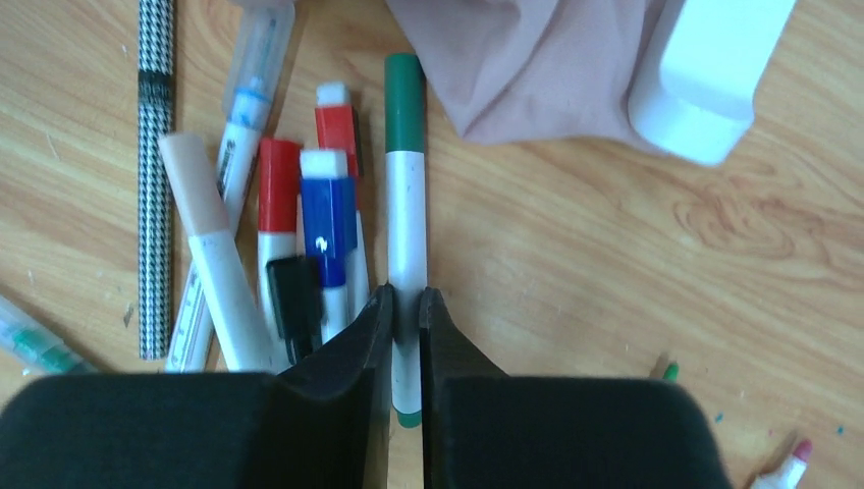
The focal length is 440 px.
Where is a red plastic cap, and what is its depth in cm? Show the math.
Position in the image: (280, 150)
Edges: (277, 232), (280, 140)
Span in the image = √((280 − 277)² + (232 − 140)²) = 92 px
True span ≈ 2.9 cm
Depth = focal length × true span / span in the image = 440 × 2.9 / 92 = 13.9 cm
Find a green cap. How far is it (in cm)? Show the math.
Position in the image: (403, 71)
Edges: (404, 53), (405, 150)
Span in the image = √((405 − 404)² + (150 − 53)²) = 97 px
True span ≈ 3.1 cm
Depth = focal length × true span / span in the image = 440 × 3.1 / 97 = 14.1 cm
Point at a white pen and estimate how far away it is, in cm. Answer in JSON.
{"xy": [238, 321], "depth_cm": 13.4}
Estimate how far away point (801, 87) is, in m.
0.148
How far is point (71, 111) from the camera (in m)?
0.146
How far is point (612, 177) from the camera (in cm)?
15.0
